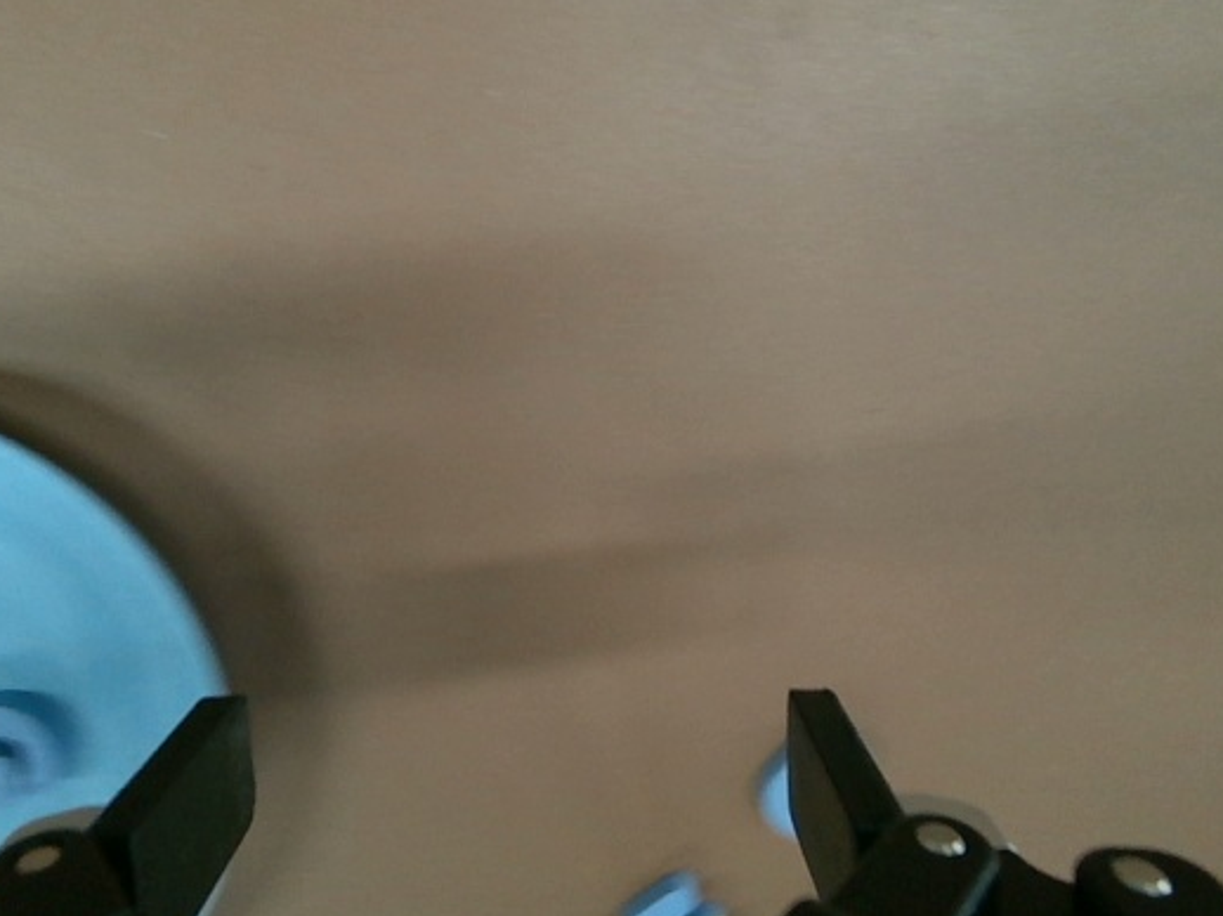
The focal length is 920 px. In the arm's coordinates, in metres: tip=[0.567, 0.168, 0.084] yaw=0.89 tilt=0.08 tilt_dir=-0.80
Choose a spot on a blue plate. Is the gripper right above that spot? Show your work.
Blue plate: pixel (15, 650)
Spot straight below the gripper: (539, 533)
Offset right in the image ≈ -0.144 m
Offset up in the image ≈ -0.029 m
Image right, in the arm's axes = (cos(yaw), sin(yaw)) = (cos(0.89), sin(0.89)) = (0.629, 0.777)
Image up, in the arm's axes = (-sin(yaw), cos(yaw)) = (-0.777, 0.629)
Move = offset right × image right + offset up × image up = -0.144 × (0.629, 0.777) + (-0.029) × (-0.777, 0.629) = (-0.068, -0.130) m
Target = tip + move = (0.567, 0.168) + (-0.068, -0.130) = (0.499, 0.038) m
Distance to move = √((-0.068)² + (-0.130)²) = 0.147 m
Lined up (within 0.02 m)? 0.147 ≥ 0.02, so no
